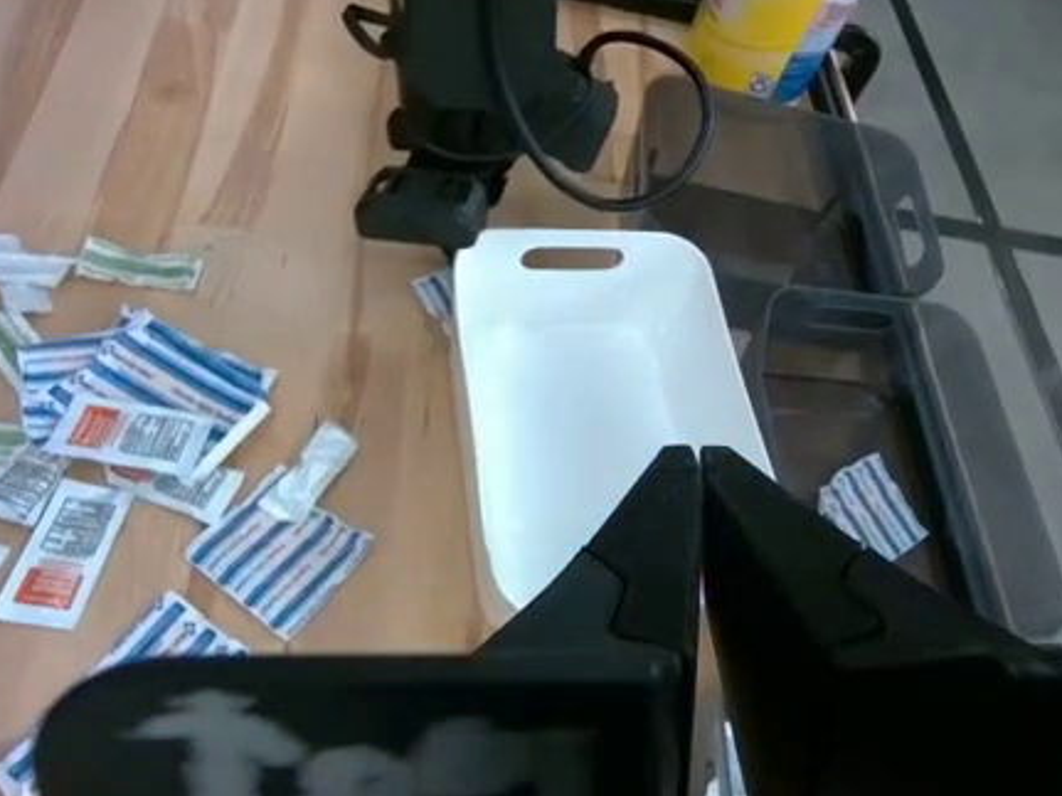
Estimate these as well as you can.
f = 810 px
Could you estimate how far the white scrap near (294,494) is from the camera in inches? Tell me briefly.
Roughly 15.3 inches from the viewpoint.
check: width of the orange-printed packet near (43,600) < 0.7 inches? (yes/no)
No.
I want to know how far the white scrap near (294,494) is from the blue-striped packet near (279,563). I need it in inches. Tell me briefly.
Roughly 1.3 inches in a straight line.
